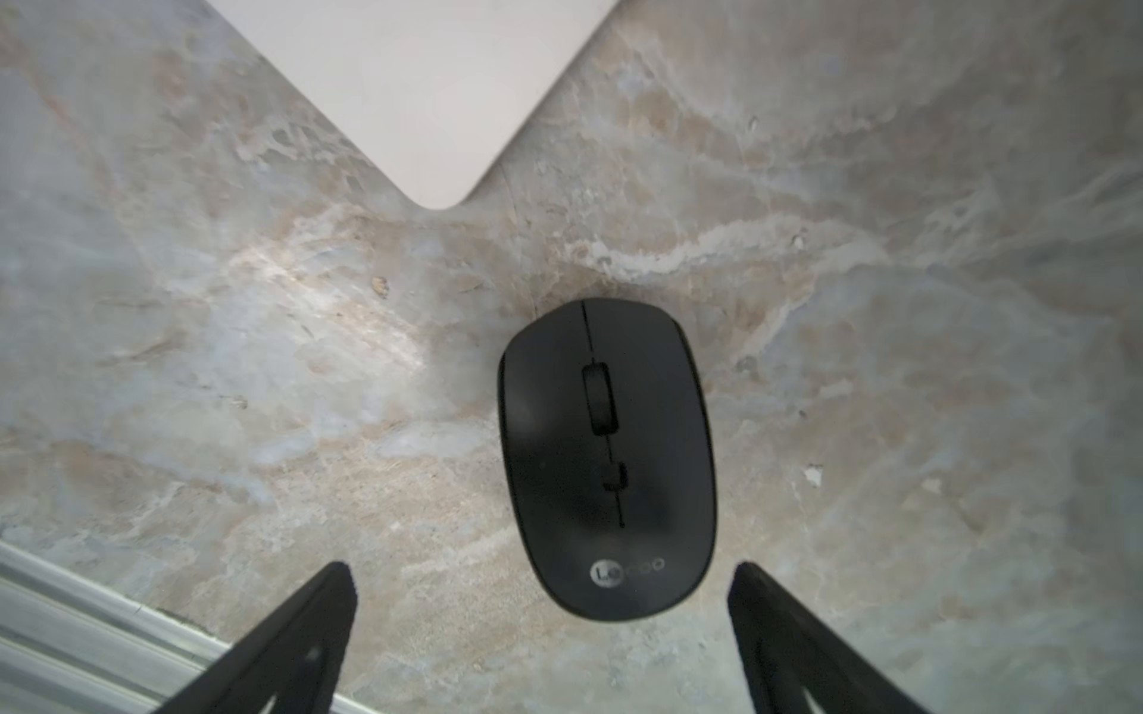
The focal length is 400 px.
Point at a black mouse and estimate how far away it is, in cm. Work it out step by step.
Position in the image: (605, 432)
Edge pixels: (582, 300), (634, 617)
Size in the image = √((634 − 582)² + (617 − 300)²) = 321 px
Actual size ≈ 8.6 cm
Distance = focal length × actual size ÷ size in the image = 400 × 8.6 ÷ 321 = 10.7 cm
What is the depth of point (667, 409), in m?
0.11
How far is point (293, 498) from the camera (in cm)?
14.2
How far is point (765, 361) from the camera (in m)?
0.13
